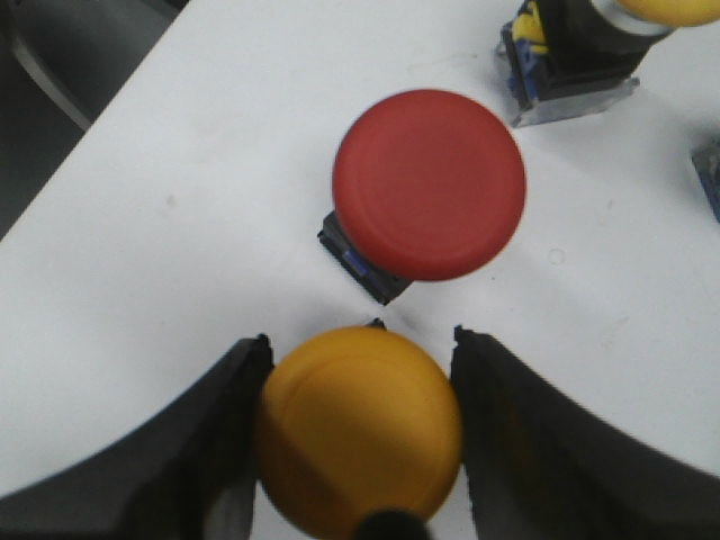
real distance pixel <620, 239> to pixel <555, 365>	5.0 centimeters
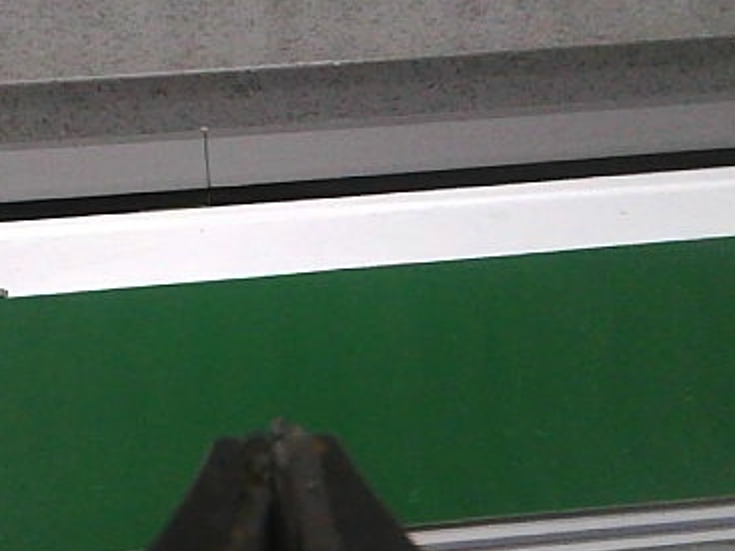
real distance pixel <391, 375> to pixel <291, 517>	30.6 centimeters
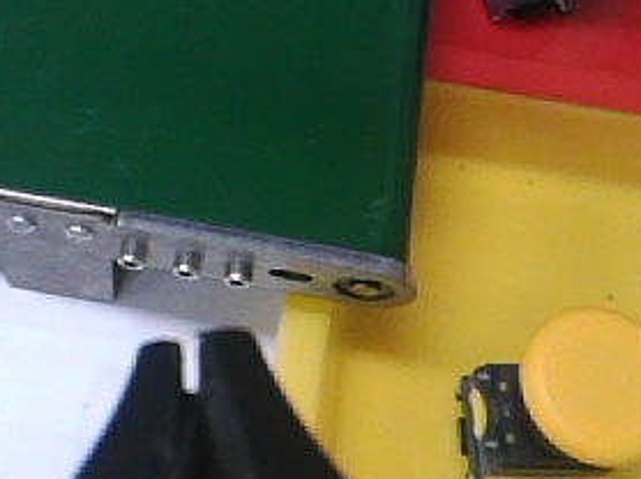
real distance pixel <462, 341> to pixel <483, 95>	7.7 centimeters
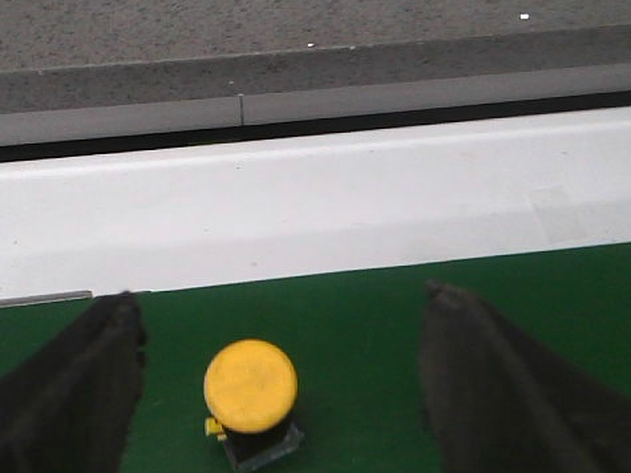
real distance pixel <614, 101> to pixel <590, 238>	15.3 centimeters
